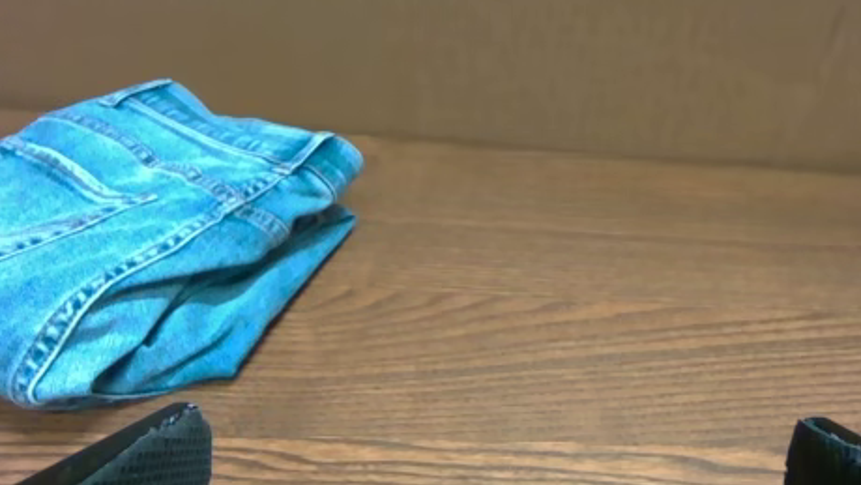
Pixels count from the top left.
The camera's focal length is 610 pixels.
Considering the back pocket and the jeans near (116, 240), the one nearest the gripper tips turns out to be the jeans.
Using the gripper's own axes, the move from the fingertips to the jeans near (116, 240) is 19.8 cm to the left, 7.1 cm down and 20.3 cm forward.
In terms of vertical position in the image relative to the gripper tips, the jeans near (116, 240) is further up.
